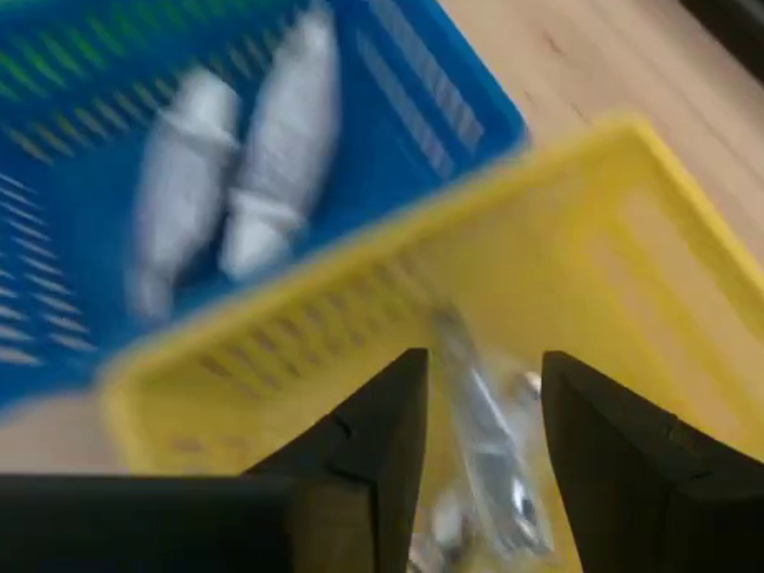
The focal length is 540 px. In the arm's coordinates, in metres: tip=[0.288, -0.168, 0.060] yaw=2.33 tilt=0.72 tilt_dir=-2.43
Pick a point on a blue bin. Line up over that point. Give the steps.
Blue bin: pixel (47, 77)
Going straight down, the gripper lands at: (469, 408)
Offset right in the image: about -0.133 m
Offset up in the image: about 0.096 m
Image right, in the arm's axes = (cos(yaw), sin(yaw)) = (cos(2.33), sin(2.33)) = (-0.688, 0.725)
Image up, in the arm's axes = (-sin(yaw), cos(yaw)) = (-0.725, -0.688)
Move = offset right * image right + offset up * image up = -0.133 * (-0.688, 0.725) + 0.096 * (-0.725, -0.688) = (0.022, -0.162) m
Goal = tip + move = (0.288, -0.168) + (0.022, -0.162) = (0.310, -0.330) m
Distance to move = sqrt(0.022^2 + (-0.162)^2) = 0.163 m
Lined up before moving (within 0.02 m)? 0.163 >= 0.02, so no
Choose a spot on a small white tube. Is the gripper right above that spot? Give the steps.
Small white tube: pixel (299, 107)
Going straight down, the gripper lands at: (469, 408)
Offset right in the image: about -0.057 m
Offset up in the image: about 0.095 m
Image right, in the arm's axes = (cos(yaw), sin(yaw)) = (cos(2.33), sin(2.33)) = (-0.688, 0.725)
Image up, in the arm's axes = (-sin(yaw), cos(yaw)) = (-0.725, -0.688)
Move = offset right * image right + offset up * image up = -0.057 * (-0.688, 0.725) + 0.095 * (-0.725, -0.688) = (-0.030, -0.107) m
Goal = tip + move = (0.288, -0.168) + (-0.030, -0.107) = (0.258, -0.275) m
Distance to move = sqrt((-0.030)^2 + (-0.107)^2) = 0.111 m
Lined up (within 0.02 m)? 0.111 >= 0.02, so no
